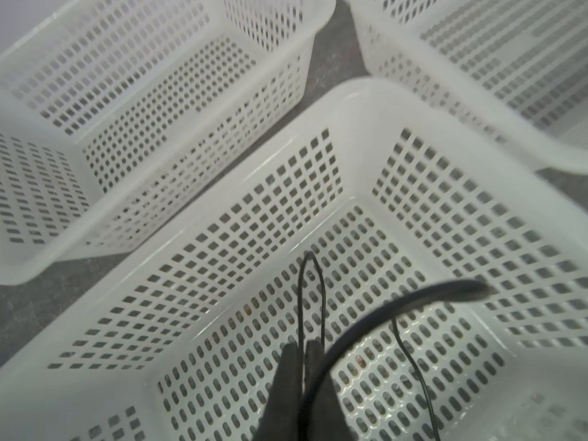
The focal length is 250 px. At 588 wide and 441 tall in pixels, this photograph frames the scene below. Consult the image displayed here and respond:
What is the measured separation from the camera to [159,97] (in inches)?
13.74

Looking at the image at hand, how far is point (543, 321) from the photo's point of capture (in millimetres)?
160

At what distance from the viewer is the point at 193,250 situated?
0.182m

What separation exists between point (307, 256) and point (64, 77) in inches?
14.24

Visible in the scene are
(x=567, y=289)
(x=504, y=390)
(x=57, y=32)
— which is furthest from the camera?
(x=57, y=32)

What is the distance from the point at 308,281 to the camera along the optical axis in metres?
0.236

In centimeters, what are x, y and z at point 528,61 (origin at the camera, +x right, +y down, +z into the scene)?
(25.3, -16.1, 26.0)

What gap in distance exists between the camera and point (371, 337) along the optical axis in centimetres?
21.3

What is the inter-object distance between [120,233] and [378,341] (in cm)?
25.2

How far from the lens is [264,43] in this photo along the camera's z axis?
1.023 ft

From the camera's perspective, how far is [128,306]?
0.178 metres

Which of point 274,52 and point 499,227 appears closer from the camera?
point 499,227

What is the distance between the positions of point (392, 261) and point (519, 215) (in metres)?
0.104

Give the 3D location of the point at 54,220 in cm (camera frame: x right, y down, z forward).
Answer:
(-23.7, 0.0, 24.7)

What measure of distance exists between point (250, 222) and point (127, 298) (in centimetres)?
10.3

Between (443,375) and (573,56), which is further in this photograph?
(573,56)

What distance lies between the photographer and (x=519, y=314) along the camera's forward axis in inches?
6.95

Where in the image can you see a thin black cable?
(300, 298)
